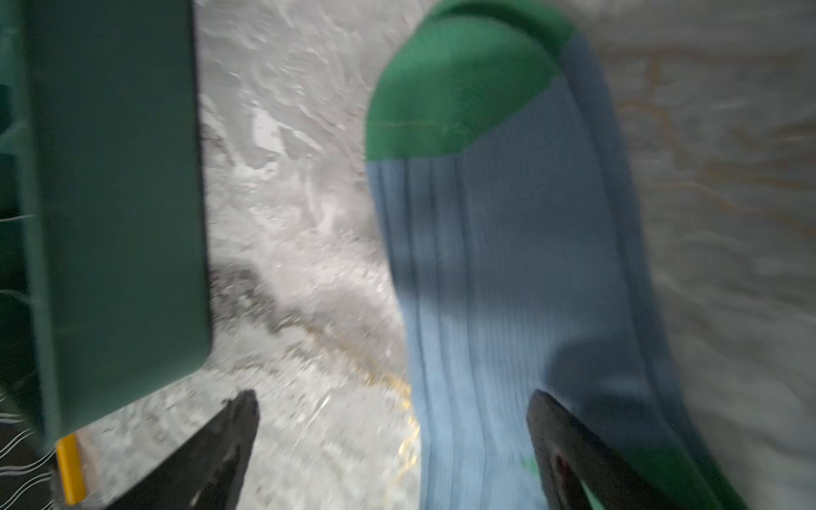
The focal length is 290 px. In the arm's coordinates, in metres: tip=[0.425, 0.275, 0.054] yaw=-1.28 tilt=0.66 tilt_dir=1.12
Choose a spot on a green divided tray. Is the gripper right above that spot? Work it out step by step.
Green divided tray: at (106, 298)
Going straight down, the gripper lands at: (433, 365)
Offset right in the picture ~ -0.171 m
Offset up in the picture ~ 0.021 m
Picture right, in the arm's axes = (cos(yaw), sin(yaw)) = (cos(-1.28), sin(-1.28)) = (0.287, -0.958)
Picture up, in the arm's axes = (-sin(yaw), cos(yaw)) = (0.958, 0.287)
Move = offset right * picture right + offset up * picture up = -0.171 * (0.287, -0.958) + 0.021 * (0.958, 0.287) = (-0.029, 0.170) m
Goal = tip + move = (0.425, 0.275) + (-0.029, 0.170) = (0.396, 0.445) m
Length of the move = sqrt((-0.029)**2 + 0.170**2) = 0.172 m
Lined up (within 0.02 m)? 0.172 >= 0.02, so no
